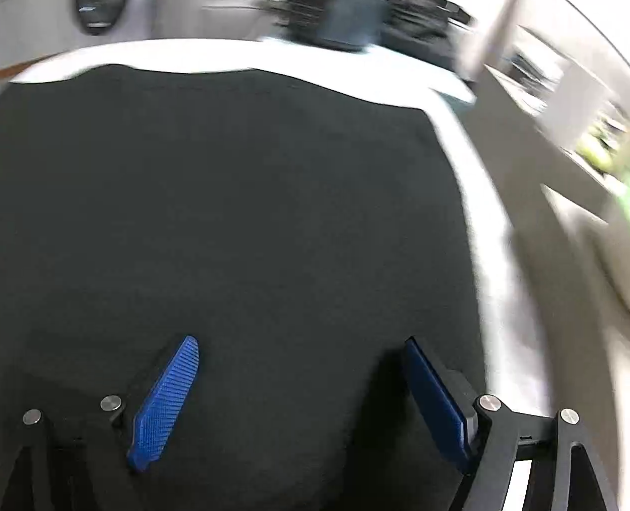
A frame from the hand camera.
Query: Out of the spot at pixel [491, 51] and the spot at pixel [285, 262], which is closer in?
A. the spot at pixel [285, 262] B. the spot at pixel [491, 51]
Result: A. the spot at pixel [285, 262]
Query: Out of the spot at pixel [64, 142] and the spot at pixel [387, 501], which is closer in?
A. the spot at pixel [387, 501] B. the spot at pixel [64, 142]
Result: A. the spot at pixel [387, 501]
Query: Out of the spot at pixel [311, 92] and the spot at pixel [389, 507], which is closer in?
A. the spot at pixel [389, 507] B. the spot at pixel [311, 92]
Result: A. the spot at pixel [389, 507]
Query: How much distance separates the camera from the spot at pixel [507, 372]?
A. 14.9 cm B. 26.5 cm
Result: A. 14.9 cm
